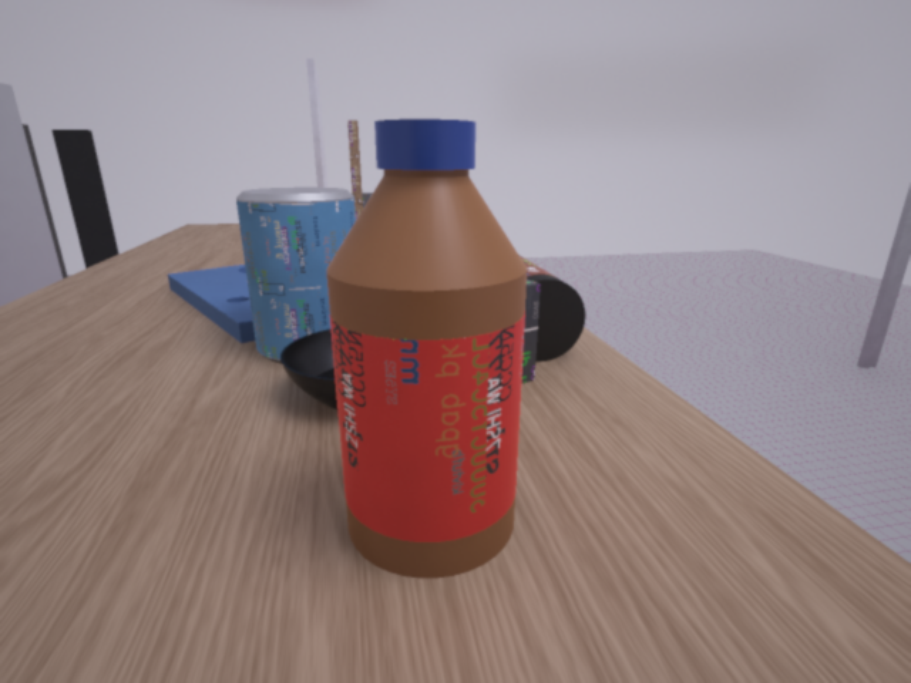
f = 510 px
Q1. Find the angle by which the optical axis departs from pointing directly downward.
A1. About 70°

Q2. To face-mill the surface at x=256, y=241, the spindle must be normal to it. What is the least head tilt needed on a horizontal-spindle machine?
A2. About 0°

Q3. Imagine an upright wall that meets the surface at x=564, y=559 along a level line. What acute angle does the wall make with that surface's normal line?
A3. About 0°

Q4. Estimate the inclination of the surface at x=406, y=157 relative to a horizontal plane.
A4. About 90°

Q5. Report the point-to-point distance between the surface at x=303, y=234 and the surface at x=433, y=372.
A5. About 20.1 cm

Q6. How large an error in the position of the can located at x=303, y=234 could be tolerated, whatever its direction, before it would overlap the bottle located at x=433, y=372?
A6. About 13.8 cm

